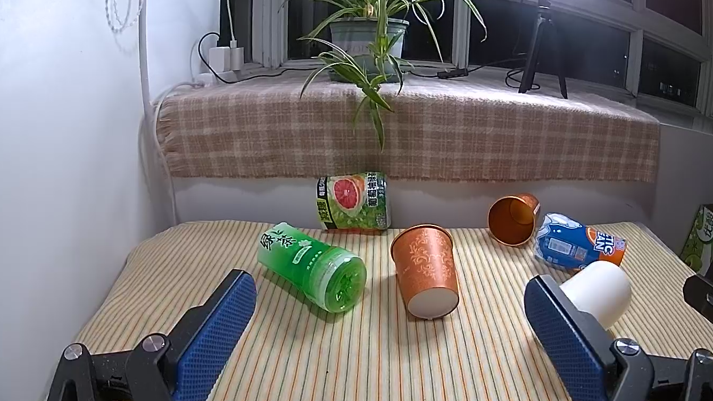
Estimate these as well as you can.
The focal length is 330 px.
Suppose the lens is sharp at the distance of the patterned orange paper cup seen at (427, 277). Is the grapefruit-labelled bottle seen at (353, 201) blurry from being in front of the focus or behind the focus?
behind the focus

In pixel coordinates with the origin at the top-left and y increasing downward, which has the smaller y value: the grapefruit-labelled bottle seen at (353, 201) or the patterned orange paper cup seen at (427, 277)?
the grapefruit-labelled bottle

With image rows numbered from the top starting at zero, is the row number of the patterned orange paper cup seen at (427, 277) larger than that of the grapefruit-labelled bottle seen at (353, 201)?
yes

A robot must reject the incorrect claim about distance to the camera. Which does it reject: the grapefruit-labelled bottle seen at (353, 201) is nearer or the patterned orange paper cup seen at (427, 277) is nearer?
the grapefruit-labelled bottle is nearer

